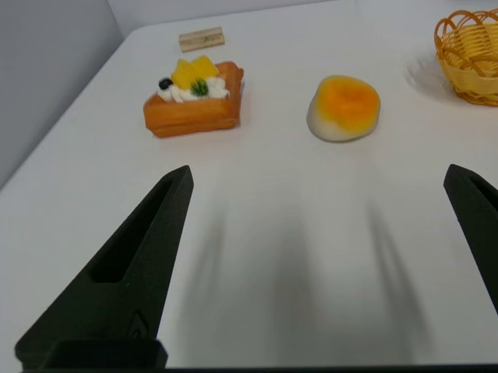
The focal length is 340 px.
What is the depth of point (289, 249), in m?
0.21
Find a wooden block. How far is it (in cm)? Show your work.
Position in the image: (206, 38)
Endpoints: (179, 43), (223, 35)
Span in the image = √((223 - 179)² + (43 - 35)²) = 45 px
Actual span ≈ 6.1 cm
Distance from the camera = focal length × actual span / span in the image = 340 × 6.1 / 45 = 46.1 cm
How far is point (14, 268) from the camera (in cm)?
22.4
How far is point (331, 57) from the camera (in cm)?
39.8
